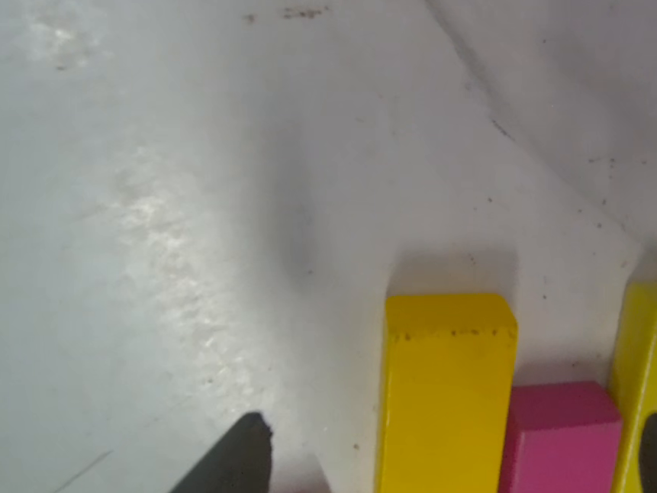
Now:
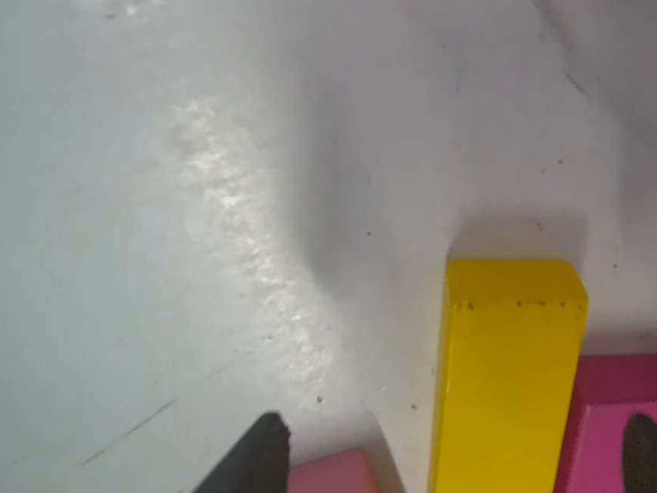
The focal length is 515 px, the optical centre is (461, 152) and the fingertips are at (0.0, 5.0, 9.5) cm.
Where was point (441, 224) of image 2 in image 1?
[380, 261]
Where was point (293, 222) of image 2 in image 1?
[236, 263]
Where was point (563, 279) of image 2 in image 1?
[495, 309]
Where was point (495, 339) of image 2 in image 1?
[432, 369]
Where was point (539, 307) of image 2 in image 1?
[472, 336]
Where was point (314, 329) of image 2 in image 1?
[255, 370]
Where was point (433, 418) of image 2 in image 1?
[374, 456]
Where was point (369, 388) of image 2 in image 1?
[311, 429]
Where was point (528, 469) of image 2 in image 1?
out of view
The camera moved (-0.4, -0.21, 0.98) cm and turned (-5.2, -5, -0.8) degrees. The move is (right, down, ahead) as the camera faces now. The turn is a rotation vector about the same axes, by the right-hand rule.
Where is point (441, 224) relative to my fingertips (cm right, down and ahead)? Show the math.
In image 1: (380, 261)
Lens distortion: small
Without the rotation = (380, 261) rotated by (5.2, 5, 0.8) degrees = (425, 211)
Shift in x = 425 - 441 = -16 px
Pixels from centre = 425 - 461 = -36 px
Depth = (focal length × move right - pixels from centre × move ahead) / shift = (515 × (-0.4) - (-36) × 0.98) / (-16) = (-206 - (-35.28)) / (-16) = -170.72 / (-16) = 10.7 cm
Right of the camera = (x - centre x) × depth / focal length = (441 - 461) × 10.7 / 515 = -0.4 cm
Down from the camera = (y - centre y) × depth / focal length = (224 - 152) × 10.7 / 515 = 1.5 cm
From the fingertips = (right, down, depth) - fingertips = (-0.4, 1.5, 10.7) - (0.0, 5.0, 9.5) = (-0.4, -3.5, 1.2) cm
Between the fingers? no
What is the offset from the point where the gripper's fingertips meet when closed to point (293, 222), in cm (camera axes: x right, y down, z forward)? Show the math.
In image 1: (236, 263)
Lens distortion: small, but non-square pixels can throw off triangulation
Estimated depth ≈ 11.0 cm
Right of the camera = (x - centre x) × depth / focal length = (293 - 461) × 11.0 / 515 = -3.6 cm
Down from the camera = (y - centre y) × depth / focal length = (222 - 152) × 11.0 / 515 = 1.5 cm
From the fingertips = (right, down, depth) - fingertips = (-3.6, 1.5, 11.0) - (0.0, 5.0, 9.5) = (-3.6, -3.5, 1.5) cm
Between the fingers? no
